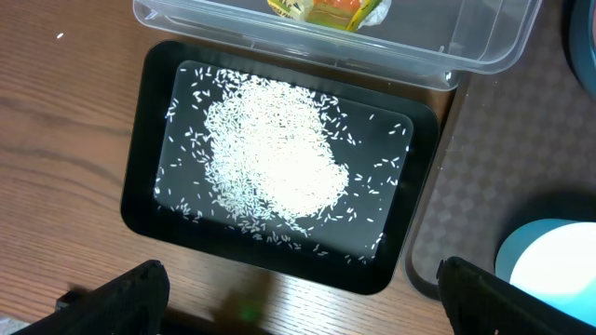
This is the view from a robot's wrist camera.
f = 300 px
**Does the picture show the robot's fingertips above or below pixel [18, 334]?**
above

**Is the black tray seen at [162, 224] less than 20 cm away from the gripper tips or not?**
no

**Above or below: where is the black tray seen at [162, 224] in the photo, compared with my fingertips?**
above

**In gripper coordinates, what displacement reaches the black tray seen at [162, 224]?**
14.8 cm left, 12.6 cm down, 19.4 cm forward

